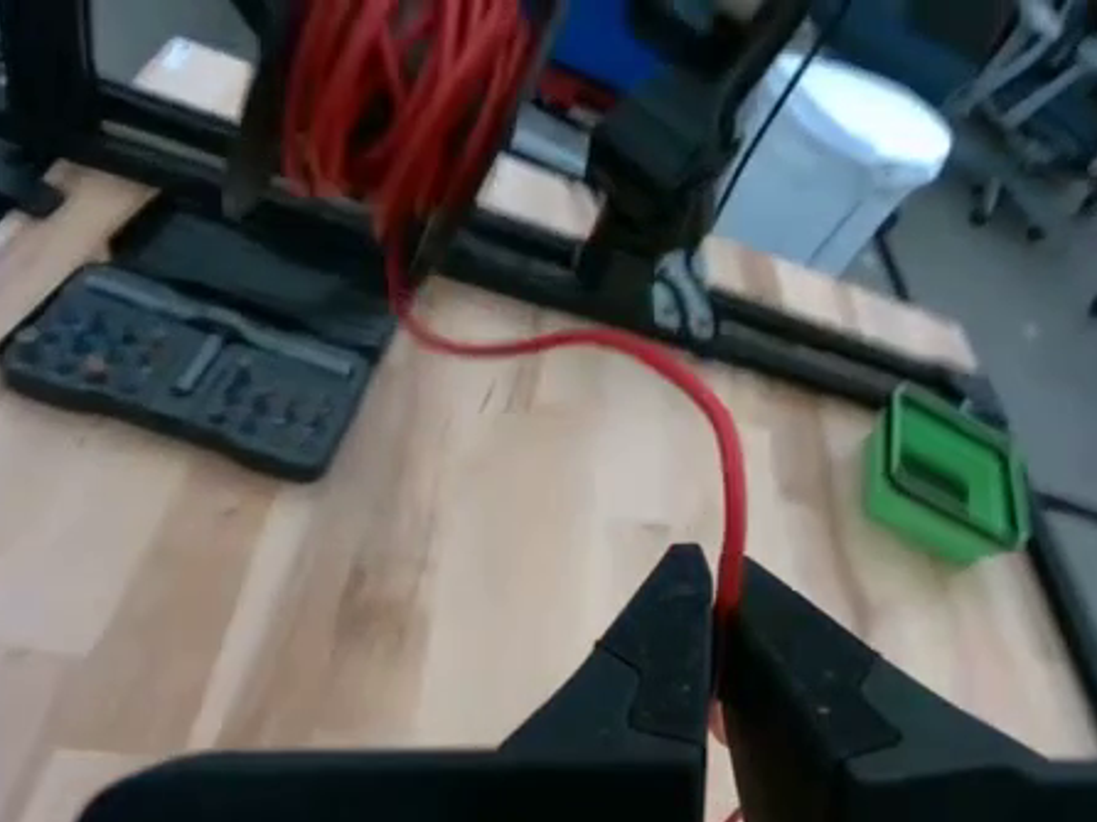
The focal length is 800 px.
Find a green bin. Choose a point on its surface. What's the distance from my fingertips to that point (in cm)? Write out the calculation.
Where the fingertips would meet: at (715, 583), depth ≈ 10.9 cm
Green bin: at (943, 466), depth ≈ 62.2 cm
Forward = object depth − fingertip depth = 62.2 − 10.9 = 51.3 cm
Right of the fingertips ≈ 22.8 cm
Down from the fingertips ≈ -0.4 cm
Total distance = √(forward² + right² + down²) = √(51.3² + 22.8² + (-0.4)²) = 56.1 cm
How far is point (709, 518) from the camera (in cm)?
51.6
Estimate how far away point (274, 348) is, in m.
0.434
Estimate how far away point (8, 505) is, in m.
0.347
